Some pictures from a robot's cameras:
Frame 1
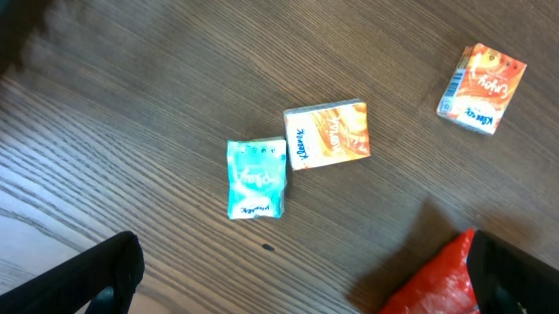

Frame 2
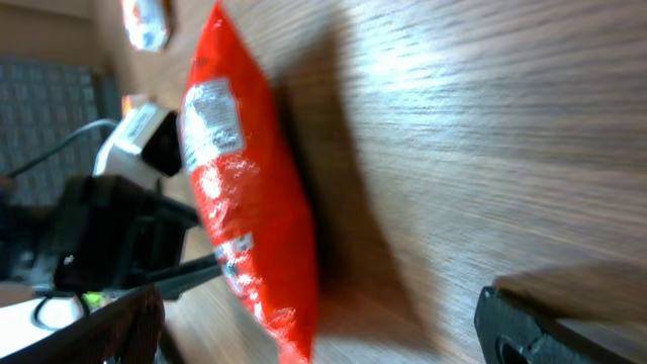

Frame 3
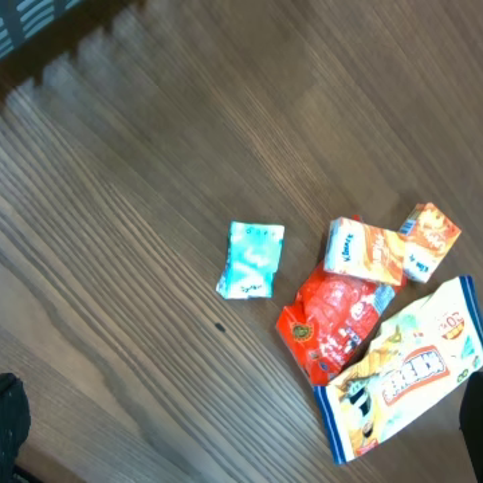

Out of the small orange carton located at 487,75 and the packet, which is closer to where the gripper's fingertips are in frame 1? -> the packet
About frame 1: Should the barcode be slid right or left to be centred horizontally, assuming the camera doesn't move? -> left
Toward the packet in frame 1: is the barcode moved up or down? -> down
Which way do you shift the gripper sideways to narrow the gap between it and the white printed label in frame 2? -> left
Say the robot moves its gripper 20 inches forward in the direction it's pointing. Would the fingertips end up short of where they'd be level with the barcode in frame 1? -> no
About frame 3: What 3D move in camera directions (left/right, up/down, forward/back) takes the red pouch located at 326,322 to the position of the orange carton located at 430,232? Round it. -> 5 inches to the right, 4 inches up and 1 inch forward
